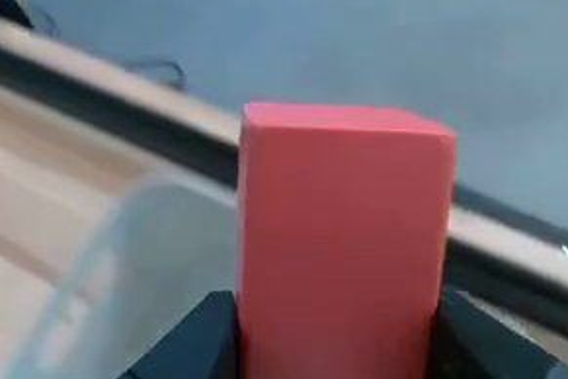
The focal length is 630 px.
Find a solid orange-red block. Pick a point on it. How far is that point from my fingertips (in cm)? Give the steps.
Where the fingertips would meet: at (323, 314), depth ≈ 10.9 cm
Solid orange-red block: at (348, 167), depth ≈ 8.6 cm
Ahead = object depth − fingertip depth = 8.6 − 10.9 = -2.3 cm
Right of the fingertips ≈ 0.1 cm
Down from the fingertips ≈ -2.4 cm
Distance = √(ahead² + right² + down²) = √((-2.3)² + 0.1² + (-2.4)²) = 3.3 cm
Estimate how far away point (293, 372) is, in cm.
9.1
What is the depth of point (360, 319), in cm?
9.0
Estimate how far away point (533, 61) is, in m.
1.403
